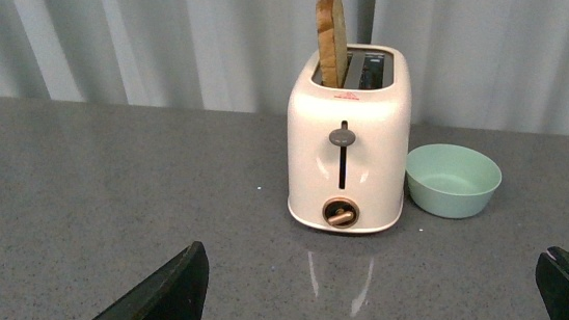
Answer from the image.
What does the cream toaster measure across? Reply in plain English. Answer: Approximately 0.118 m.
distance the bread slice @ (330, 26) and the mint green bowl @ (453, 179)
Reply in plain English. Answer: I'd say 0.278 m.
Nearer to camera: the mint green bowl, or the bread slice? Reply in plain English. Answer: The bread slice is nearer the lens.
